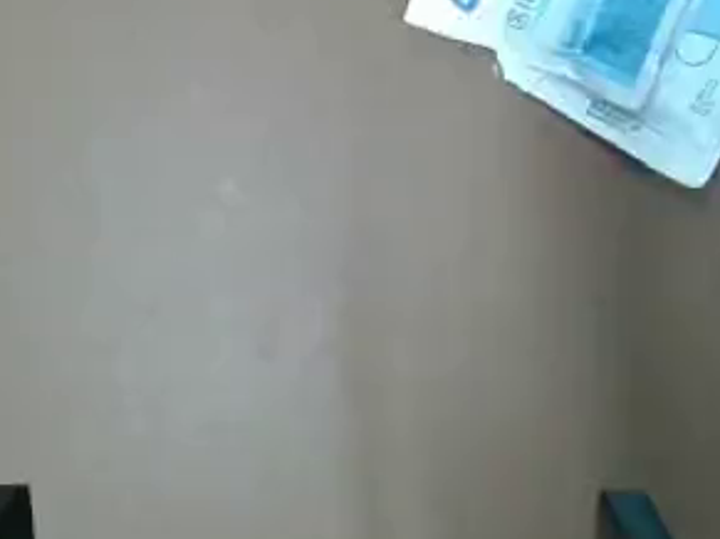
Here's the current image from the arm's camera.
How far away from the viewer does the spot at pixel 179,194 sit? The depth is 588 millimeters.
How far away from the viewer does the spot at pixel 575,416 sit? The depth is 614 millimeters.
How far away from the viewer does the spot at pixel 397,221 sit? The depth is 587 millimeters.
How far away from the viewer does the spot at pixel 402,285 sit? The depth is 597 millimeters.
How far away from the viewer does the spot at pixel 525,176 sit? The depth is 576 millimeters.
